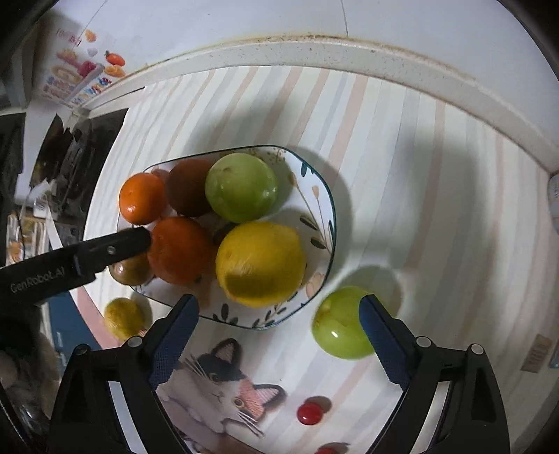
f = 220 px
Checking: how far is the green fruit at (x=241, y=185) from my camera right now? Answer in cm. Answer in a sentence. From the lens, the green fruit at (x=241, y=185) is about 14.1 centimetres away.
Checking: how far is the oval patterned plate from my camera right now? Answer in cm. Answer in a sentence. From the lens, the oval patterned plate is about 17.6 centimetres away.
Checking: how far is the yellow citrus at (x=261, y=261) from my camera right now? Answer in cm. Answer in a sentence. From the lens, the yellow citrus at (x=261, y=261) is about 13.2 centimetres away.
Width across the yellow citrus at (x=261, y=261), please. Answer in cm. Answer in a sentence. The estimated width of the yellow citrus at (x=261, y=261) is 6.1 centimetres.
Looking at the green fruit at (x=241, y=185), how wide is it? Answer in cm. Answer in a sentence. The physical width of the green fruit at (x=241, y=185) comes out to 5.4 centimetres.
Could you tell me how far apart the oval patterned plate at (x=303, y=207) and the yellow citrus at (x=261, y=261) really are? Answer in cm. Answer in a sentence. The distance from the oval patterned plate at (x=303, y=207) to the yellow citrus at (x=261, y=261) is 6.7 centimetres.
